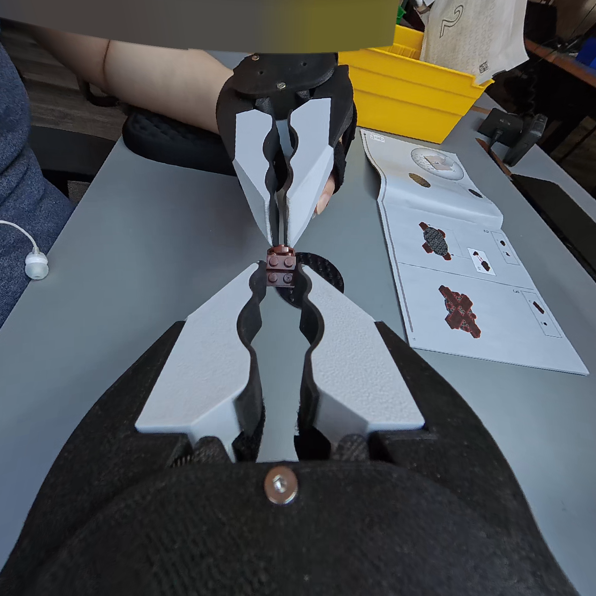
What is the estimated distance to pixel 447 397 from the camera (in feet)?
0.237

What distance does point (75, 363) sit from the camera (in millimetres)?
170

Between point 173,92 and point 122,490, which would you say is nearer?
point 122,490

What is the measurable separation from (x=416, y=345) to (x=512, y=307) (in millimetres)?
137

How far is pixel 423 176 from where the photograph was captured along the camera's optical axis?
40.2 cm

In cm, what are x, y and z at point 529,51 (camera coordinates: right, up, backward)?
(148.6, 159.0, -182.0)

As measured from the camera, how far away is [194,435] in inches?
2.48

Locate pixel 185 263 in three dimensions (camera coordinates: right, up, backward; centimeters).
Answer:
(-9.4, 3.0, -23.0)

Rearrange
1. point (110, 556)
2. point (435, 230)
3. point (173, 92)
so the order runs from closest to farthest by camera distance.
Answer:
1. point (110, 556)
2. point (173, 92)
3. point (435, 230)

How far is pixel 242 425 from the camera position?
7.4cm

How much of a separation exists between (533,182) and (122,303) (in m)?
0.645

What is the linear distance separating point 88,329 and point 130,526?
178mm

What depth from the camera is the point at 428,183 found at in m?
0.385

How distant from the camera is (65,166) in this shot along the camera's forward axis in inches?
14.18

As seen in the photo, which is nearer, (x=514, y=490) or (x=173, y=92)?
(x=514, y=490)

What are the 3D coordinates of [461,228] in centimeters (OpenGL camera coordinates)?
(20.4, 8.9, -35.9)

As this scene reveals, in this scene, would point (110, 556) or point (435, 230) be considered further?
point (435, 230)

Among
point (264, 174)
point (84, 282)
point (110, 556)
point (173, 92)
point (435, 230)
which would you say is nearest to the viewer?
point (110, 556)

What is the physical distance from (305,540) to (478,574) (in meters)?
0.025

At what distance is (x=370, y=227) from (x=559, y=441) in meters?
0.240

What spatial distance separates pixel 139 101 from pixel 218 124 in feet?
0.677

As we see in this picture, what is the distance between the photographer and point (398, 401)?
0.071 metres

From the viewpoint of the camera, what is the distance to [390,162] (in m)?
0.415
